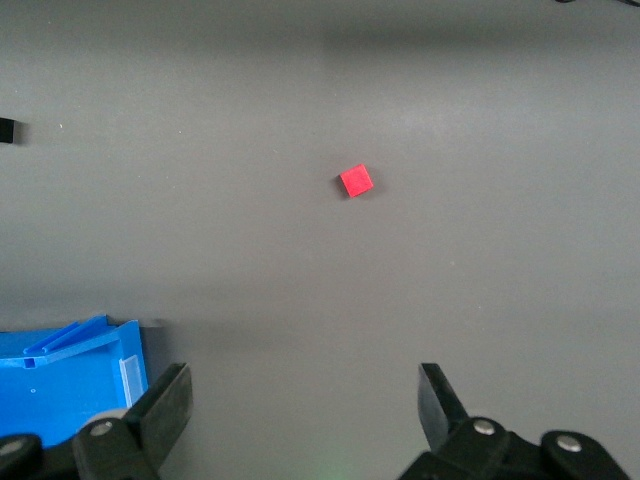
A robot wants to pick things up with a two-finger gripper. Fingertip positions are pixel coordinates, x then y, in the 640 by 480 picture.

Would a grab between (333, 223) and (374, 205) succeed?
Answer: No

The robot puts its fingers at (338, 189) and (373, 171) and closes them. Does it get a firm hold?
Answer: Yes

